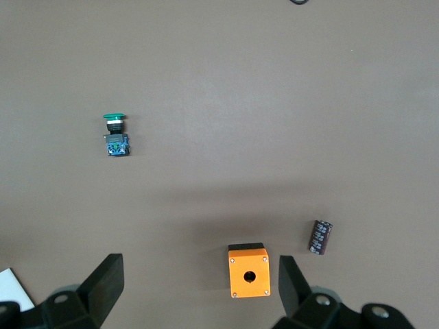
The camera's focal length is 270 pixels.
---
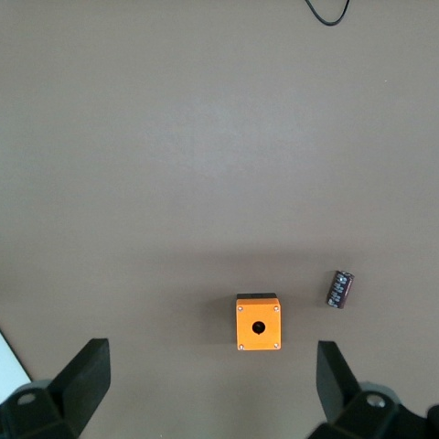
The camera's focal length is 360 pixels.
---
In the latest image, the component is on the right.
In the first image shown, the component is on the left.
